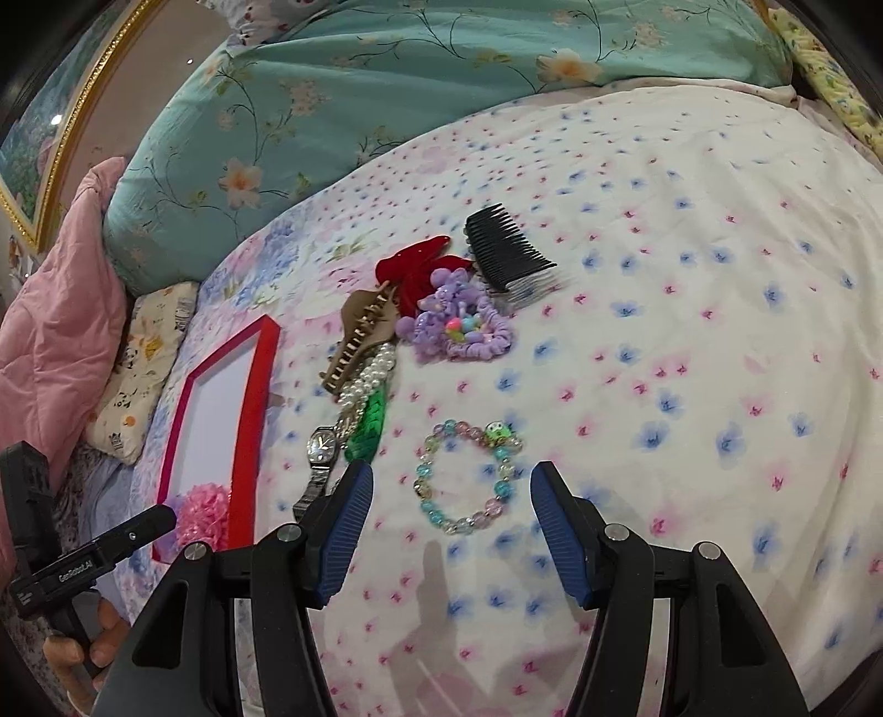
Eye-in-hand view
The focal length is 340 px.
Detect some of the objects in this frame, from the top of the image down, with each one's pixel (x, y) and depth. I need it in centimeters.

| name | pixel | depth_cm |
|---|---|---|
| red velvet bow | [411, 268] | 30.5 |
| black hair comb | [515, 273] | 21.7 |
| purple scrunchie | [455, 296] | 22.2 |
| brown claw clip | [369, 317] | 26.0 |
| red box | [254, 348] | 38.2 |
| pearl bracelet | [376, 370] | 24.2 |
| beaded bracelet | [497, 437] | 17.1 |
| silver wristwatch | [323, 444] | 26.1 |
| pink scrunchie | [202, 515] | 23.0 |

